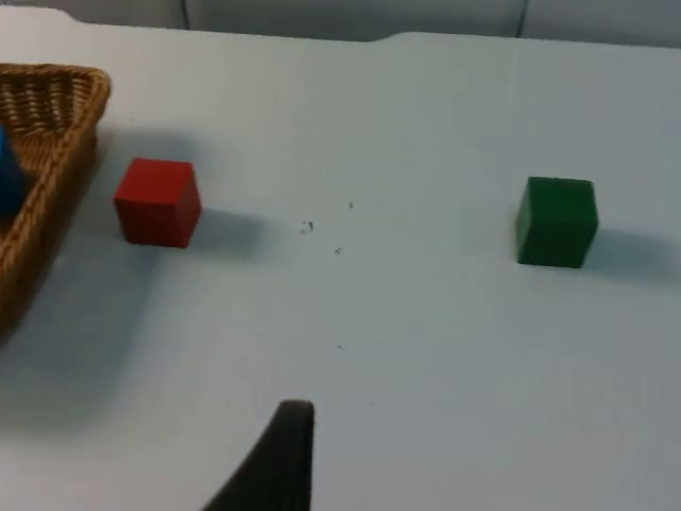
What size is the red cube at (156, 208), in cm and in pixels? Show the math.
True span ~ 7.0 cm
Edges: (153, 245), (161, 159)
Span in the image = sqrt((161 - 153)**2 + (245 - 159)**2) = 86 px
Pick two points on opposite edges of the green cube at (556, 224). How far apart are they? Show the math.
True span ~ 6.8 cm
Edges: (554, 266), (560, 178)
Span in the image = sqrt((560 - 554)**2 + (266 - 178)**2) = 88 px
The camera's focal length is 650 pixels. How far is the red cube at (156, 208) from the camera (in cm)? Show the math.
Depth = focal length * true span / span in the image = 650 * 7.0 / 86 = 52.9 cm
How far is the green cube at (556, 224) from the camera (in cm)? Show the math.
Depth = focal length * true span / span in the image = 650 * 6.8 / 88 = 50.2 cm
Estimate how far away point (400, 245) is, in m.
0.531
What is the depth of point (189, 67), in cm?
71.0
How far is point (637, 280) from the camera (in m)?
0.501
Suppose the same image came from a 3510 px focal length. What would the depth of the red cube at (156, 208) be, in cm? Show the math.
Depth = focal length * true span / span in the image = 3510 * 7.0 / 86 = 285.7 cm
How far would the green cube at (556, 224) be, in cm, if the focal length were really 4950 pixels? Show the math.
Depth = focal length * true span / span in the image = 4950 * 6.8 / 88 = 382.5 cm
